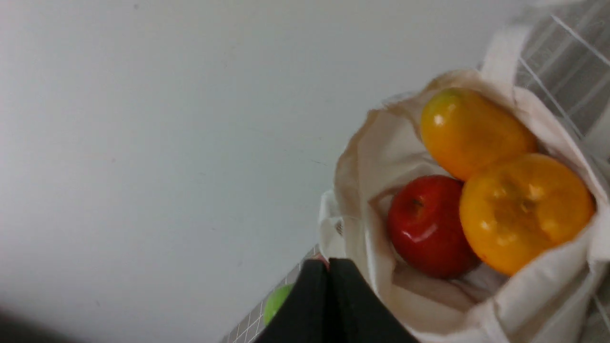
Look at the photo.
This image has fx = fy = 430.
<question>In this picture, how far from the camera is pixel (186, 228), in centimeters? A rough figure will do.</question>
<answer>About 67 cm.</answer>
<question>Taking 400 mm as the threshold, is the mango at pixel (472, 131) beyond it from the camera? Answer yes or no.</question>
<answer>No.</answer>
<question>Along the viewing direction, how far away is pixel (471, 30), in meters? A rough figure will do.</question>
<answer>About 0.47 m.</answer>
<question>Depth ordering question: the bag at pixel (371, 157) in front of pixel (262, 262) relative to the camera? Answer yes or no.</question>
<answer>Yes.</answer>
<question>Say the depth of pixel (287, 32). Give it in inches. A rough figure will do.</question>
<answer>About 19 in.</answer>
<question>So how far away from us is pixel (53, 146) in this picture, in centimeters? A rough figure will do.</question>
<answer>About 59 cm.</answer>
